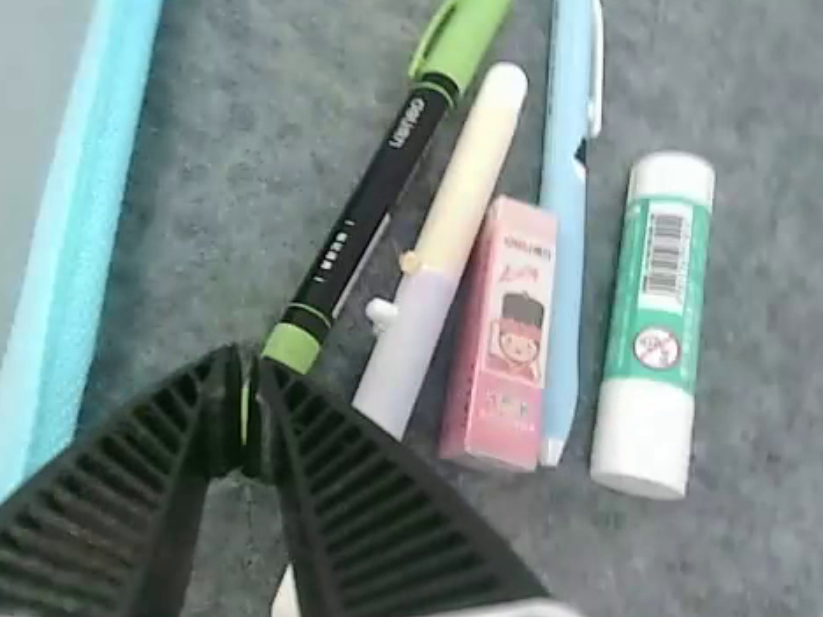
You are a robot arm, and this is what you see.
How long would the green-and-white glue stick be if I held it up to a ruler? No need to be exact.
About 84 mm.
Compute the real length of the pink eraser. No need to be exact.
About 60 mm.
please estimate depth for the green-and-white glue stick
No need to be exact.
About 184 mm.
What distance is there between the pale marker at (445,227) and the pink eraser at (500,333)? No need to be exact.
About 27 mm.
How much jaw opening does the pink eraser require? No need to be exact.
About 18 mm.
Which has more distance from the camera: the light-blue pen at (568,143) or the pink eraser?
The light-blue pen.
